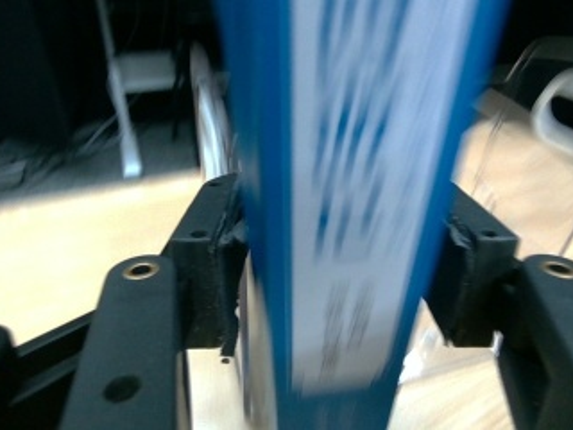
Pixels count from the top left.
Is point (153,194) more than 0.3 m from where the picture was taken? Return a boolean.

True

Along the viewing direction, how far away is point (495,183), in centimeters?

It's about 39.9 cm away.

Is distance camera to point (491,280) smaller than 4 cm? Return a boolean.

False

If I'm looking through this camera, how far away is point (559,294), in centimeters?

6.5 cm or so.

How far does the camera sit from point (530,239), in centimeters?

Estimated at 32.5 cm.

